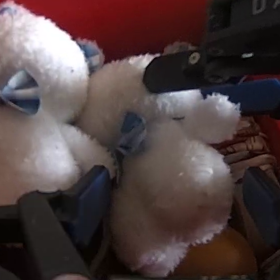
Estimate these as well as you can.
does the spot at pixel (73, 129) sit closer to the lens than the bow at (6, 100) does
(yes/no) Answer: no
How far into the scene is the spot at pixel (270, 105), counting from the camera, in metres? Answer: Estimated at 0.18 metres.
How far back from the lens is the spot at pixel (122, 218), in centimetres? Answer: Depth: 16 centimetres.
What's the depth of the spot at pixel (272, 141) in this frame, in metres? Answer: Around 0.24 metres.
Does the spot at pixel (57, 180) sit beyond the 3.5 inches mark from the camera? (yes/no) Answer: yes
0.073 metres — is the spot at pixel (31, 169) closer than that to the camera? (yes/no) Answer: no
